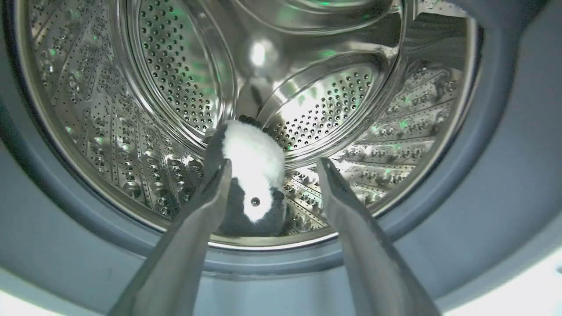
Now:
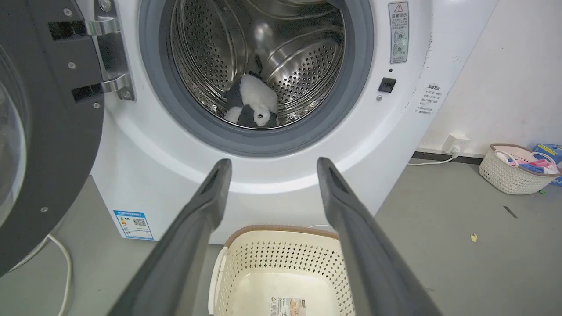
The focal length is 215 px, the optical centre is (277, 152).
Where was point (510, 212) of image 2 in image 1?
out of view
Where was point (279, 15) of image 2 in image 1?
[290, 27]
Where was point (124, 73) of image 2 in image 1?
out of view
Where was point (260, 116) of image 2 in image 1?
[254, 201]
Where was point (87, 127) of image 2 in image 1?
out of view
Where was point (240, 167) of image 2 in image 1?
out of view
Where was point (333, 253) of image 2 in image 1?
out of view
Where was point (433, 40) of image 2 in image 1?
out of view
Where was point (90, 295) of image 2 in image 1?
out of view
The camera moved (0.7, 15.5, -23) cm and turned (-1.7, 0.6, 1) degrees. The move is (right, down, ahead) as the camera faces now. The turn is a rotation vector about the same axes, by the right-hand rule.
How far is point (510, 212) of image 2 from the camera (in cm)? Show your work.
Same point in image 1: out of view, so can't triangulate
Depth ≈ 85.3 cm
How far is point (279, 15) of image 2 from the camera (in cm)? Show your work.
Same point in image 1: (290, 27)
Lens distortion: small
Without the rotation = (290, 27) rotated by (1.7, -0.6, -1) degrees = (286, 18)
Parallax in x = 286 − 279 = 7 px, too small to triangulate
Depth ≈ 60.2 cm
